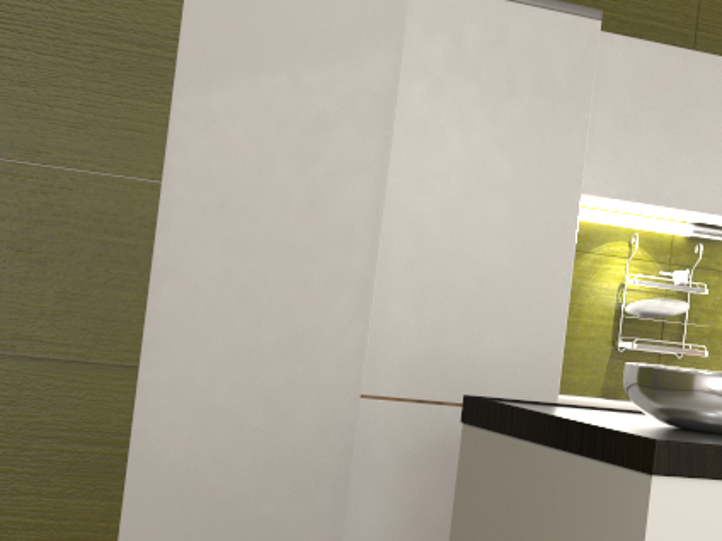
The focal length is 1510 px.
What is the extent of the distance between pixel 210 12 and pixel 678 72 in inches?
53.2

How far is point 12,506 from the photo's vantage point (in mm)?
3257

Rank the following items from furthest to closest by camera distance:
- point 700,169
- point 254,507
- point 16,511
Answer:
point 700,169
point 254,507
point 16,511

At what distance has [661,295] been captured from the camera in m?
4.42

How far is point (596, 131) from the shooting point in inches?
155

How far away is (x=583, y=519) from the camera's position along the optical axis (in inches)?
96.5

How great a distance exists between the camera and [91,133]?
3296 millimetres

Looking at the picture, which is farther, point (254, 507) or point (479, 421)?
point (254, 507)

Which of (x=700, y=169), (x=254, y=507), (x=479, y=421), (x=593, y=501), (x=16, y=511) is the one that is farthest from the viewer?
(x=700, y=169)

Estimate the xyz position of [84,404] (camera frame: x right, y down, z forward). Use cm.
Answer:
(-60, 29, 331)

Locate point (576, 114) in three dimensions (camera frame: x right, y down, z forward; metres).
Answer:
(0.54, -0.39, 3.76)

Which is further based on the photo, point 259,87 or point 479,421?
point 259,87

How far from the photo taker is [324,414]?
3.52m

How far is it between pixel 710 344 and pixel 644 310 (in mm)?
342

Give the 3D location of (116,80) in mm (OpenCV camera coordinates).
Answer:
(-533, -415, 3313)

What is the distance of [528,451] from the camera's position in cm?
264

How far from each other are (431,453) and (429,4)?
3.54 feet

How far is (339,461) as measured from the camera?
3.54 metres

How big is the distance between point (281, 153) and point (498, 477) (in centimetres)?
106

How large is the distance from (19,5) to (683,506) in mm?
1787

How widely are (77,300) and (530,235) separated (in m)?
1.13

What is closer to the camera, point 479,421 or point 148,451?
point 479,421

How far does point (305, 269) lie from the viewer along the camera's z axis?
350 centimetres
